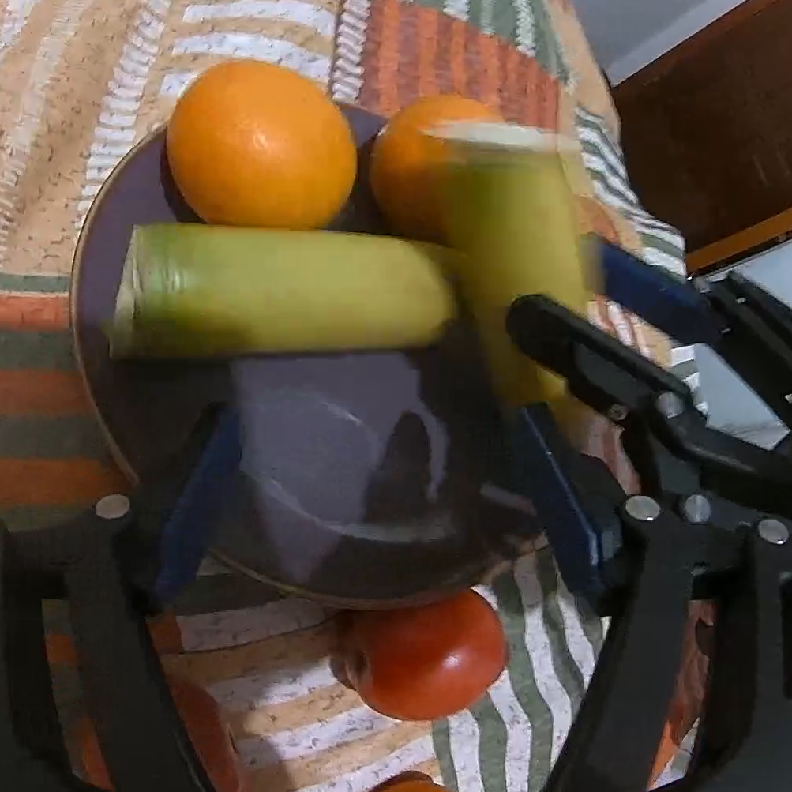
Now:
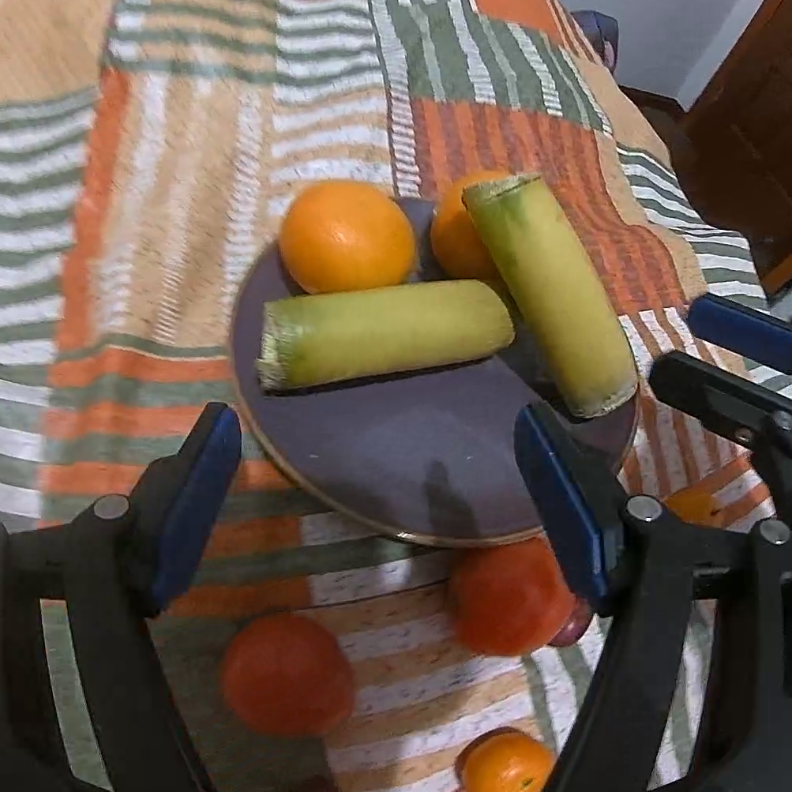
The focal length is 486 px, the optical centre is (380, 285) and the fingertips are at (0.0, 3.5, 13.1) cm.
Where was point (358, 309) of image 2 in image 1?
[270, 257]
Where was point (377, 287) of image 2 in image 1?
[298, 228]
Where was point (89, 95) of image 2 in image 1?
out of view
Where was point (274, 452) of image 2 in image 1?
[115, 448]
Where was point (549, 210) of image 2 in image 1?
[561, 189]
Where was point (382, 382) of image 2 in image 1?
[280, 364]
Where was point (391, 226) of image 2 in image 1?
[328, 142]
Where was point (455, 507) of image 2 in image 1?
[353, 544]
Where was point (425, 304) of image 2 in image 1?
[364, 266]
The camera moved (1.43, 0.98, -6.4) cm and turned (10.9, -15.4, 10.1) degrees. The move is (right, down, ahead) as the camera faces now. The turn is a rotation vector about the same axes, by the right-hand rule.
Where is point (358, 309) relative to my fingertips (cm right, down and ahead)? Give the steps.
Match in image 1: (270, 257)
Lens distortion: small
Without the rotation = (270, 257) rotated by (-10.9, 15.4, -10.1) degrees = (407, 358)
Shift in x = 407 - 358 = 49 px
Pixels from centre = 407 - 380 = 27 px
Depth = (focal length · move right - pixels from centre · move ahead) / shift = (486 · 1.43 - 27 · (-6.4)) / 49 = (694.98 - (-172.8)) / 49 = 867.78 / 49 = 17.7 cm
Right of the camera = (x - centre x) · depth / focal length = (358 - 380) · 17.7 / 486 = -0.8 cm
Down from the camera = (y - centre y) · depth / focal length = (309 - 285) · 17.7 / 486 = 0.9 cm
From the fingertips = (right, down, depth) - fingertips = (-0.8, 0.9, 17.7) - (0.0, 3.5, 13.1) = (-0.8, -2.6, 4.6) cm
Between the fingers? no
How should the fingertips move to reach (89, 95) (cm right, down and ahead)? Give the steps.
Match in image 1: out of view, so can't triangulate
Estimated depth ≈ 24.7 cm
Right of the camera ≈ -18.2 cm
Down from the camera ≈ -11.8 cm
From the fingertips = (right, down, depth) - fingertips = (-18.2, -11.8, 24.7) - (0.0, 3.5, 13.1) = (-18.2, -15.3, 11.6) cm
Between the fingers? no
